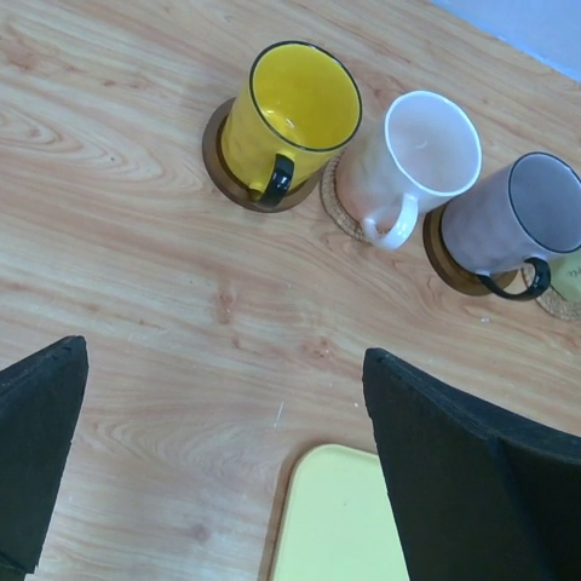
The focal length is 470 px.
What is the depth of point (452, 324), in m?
0.445
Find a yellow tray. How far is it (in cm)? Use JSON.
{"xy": [340, 535], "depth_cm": 36.5}
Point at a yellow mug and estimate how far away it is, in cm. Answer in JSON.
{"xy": [294, 115], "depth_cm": 40.9}
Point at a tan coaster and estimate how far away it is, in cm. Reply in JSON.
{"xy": [552, 303], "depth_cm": 48.4}
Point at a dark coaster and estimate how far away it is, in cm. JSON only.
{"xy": [464, 281], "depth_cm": 44.8}
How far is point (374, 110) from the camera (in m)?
0.475
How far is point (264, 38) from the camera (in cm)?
45.3
